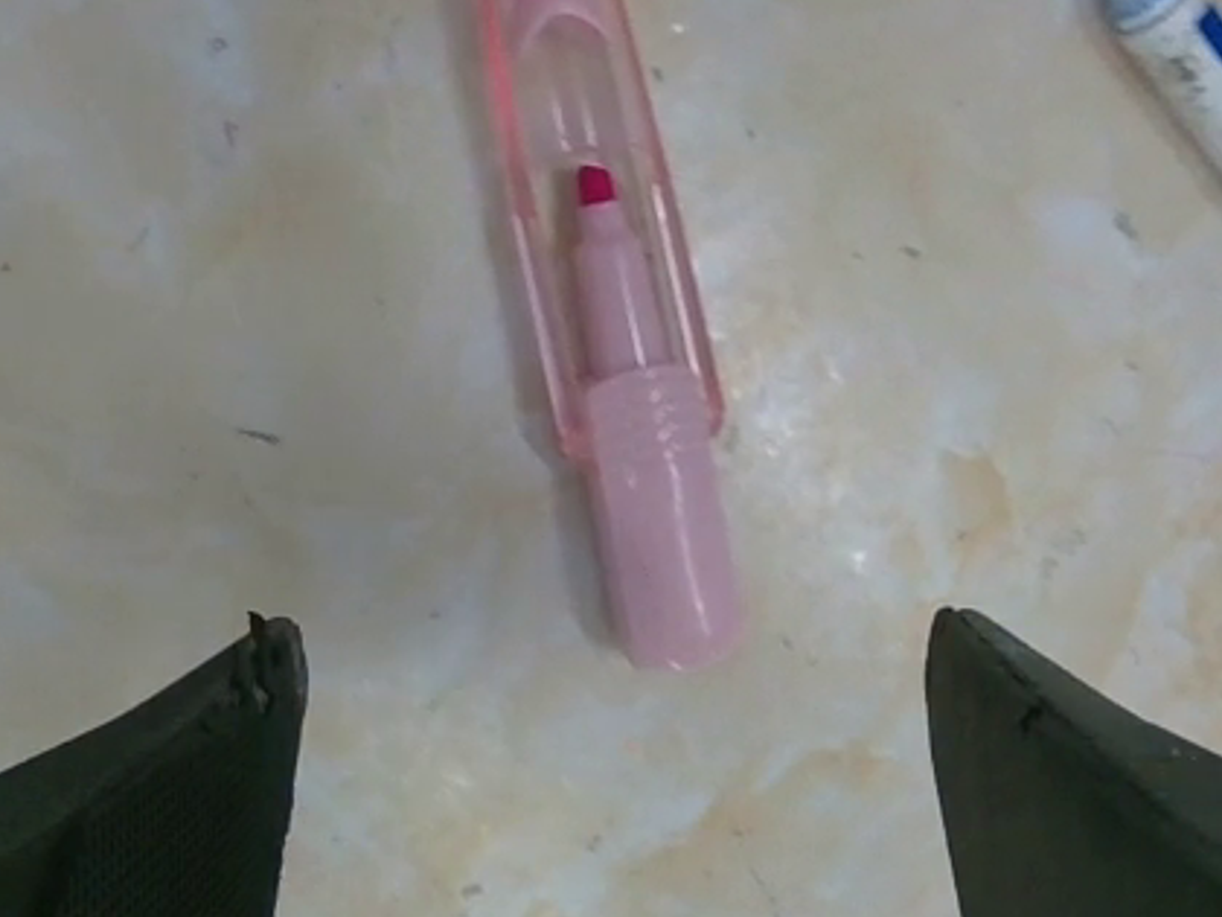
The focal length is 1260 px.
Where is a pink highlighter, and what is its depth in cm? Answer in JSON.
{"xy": [618, 321], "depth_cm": 19.9}
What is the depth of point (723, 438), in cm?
21.3
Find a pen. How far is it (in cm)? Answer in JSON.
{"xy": [1173, 30], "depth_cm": 21.0}
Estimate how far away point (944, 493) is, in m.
0.228
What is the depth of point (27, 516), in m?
0.182
